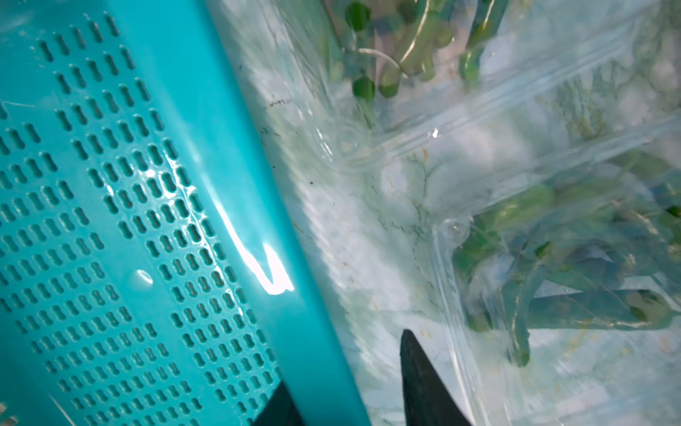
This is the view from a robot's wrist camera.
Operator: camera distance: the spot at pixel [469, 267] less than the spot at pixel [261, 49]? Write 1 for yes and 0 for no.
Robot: 0
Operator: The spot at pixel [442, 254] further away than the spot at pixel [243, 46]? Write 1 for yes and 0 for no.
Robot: 1
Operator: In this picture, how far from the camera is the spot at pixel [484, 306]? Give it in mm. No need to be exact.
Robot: approx. 172 mm
